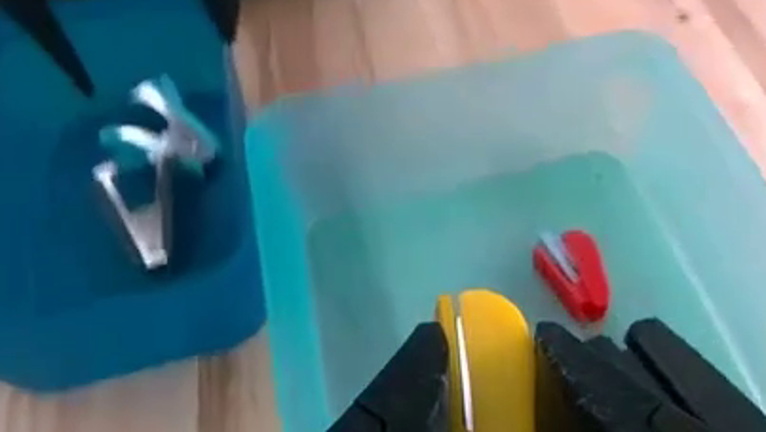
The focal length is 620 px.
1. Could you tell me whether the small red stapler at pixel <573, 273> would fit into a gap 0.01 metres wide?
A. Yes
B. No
B
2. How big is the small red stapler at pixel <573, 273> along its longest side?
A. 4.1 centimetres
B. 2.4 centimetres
A
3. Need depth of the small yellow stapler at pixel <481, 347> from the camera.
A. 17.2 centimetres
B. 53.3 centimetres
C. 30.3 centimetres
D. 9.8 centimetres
D
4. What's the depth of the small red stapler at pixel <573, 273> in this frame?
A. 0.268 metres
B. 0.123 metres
A
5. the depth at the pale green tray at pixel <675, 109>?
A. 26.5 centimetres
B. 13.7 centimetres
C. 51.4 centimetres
A
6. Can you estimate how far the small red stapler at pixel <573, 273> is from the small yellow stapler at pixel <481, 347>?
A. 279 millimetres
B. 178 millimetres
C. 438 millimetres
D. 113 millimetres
B
